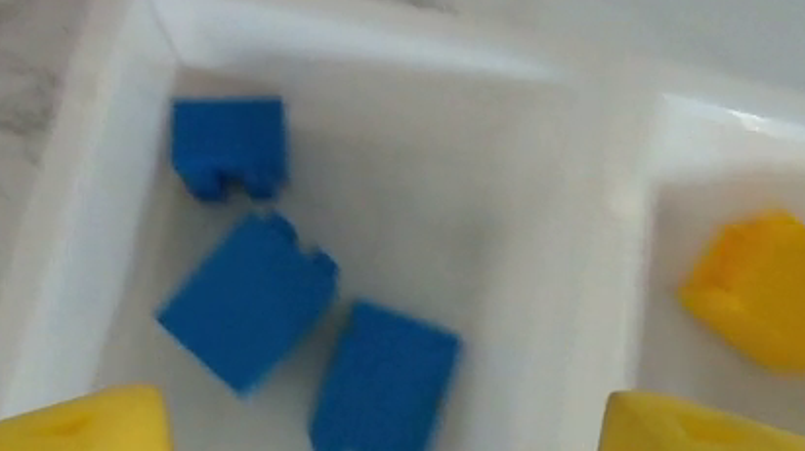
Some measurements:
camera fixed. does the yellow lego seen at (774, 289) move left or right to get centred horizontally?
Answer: left
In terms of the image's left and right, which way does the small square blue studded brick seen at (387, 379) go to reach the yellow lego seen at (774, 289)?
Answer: right
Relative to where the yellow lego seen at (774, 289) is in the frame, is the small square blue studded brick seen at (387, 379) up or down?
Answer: down
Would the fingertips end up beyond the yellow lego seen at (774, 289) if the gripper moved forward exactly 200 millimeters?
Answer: yes
